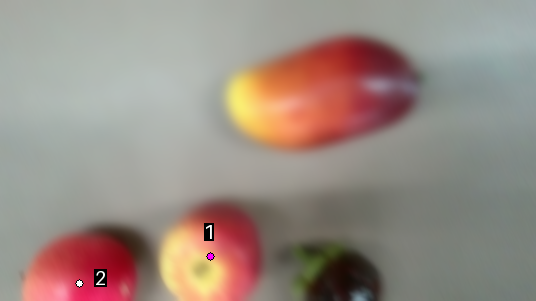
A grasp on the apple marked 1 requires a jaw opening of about seventy-four millimetres.
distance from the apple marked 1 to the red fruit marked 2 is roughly ninety-four millimetres
